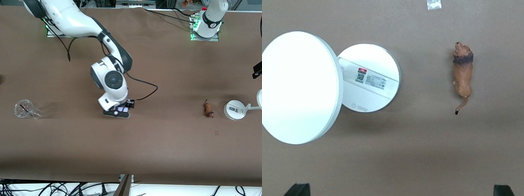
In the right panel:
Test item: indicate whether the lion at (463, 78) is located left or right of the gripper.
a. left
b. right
b
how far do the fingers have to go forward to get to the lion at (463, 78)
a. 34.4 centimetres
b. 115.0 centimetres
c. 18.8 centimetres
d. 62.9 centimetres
a
